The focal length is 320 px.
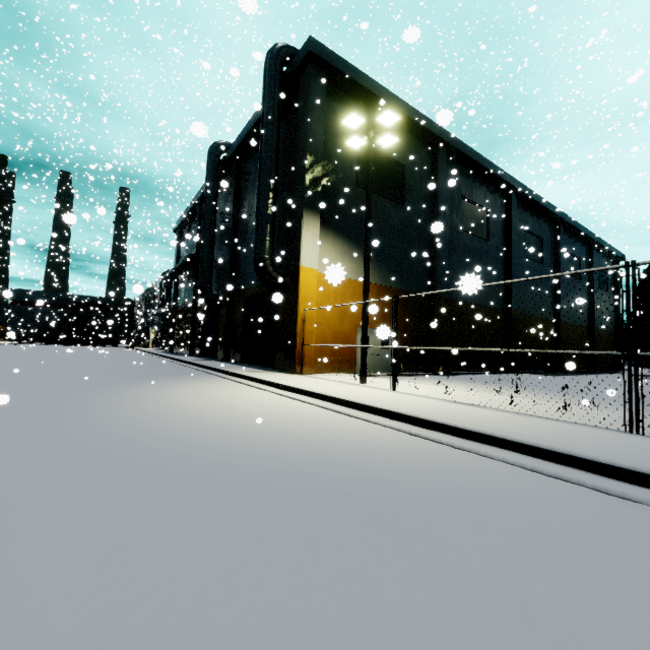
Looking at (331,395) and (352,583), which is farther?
(331,395)

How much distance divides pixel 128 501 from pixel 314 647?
7.54ft

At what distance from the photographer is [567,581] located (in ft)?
7.26

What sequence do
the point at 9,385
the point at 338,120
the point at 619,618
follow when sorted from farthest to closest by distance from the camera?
the point at 338,120
the point at 9,385
the point at 619,618

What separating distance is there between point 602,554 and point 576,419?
5083 millimetres

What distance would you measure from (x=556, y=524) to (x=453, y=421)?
2.86 meters

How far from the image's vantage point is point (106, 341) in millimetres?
59562

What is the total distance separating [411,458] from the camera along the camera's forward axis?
4629mm

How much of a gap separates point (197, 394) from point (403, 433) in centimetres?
631

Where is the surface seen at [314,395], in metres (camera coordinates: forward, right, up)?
(9.24, -0.30, -2.01)

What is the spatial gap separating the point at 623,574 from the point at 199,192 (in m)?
34.7

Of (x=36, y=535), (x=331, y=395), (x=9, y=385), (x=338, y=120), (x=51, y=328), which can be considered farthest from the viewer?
(x=51, y=328)

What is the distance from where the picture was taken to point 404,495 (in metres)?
3.45

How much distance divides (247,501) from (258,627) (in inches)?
56.6

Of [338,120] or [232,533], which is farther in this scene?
[338,120]

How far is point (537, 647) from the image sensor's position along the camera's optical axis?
1694 mm

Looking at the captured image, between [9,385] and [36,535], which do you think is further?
[9,385]

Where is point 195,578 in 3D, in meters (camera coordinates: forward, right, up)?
(2.09, -0.83, -1.63)

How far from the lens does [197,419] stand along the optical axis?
6.42 meters

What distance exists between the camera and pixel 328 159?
16.7m

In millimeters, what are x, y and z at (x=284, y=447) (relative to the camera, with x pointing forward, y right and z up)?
(4875, -602, -1836)

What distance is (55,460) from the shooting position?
398 cm

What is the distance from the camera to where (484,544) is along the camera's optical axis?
8.50ft
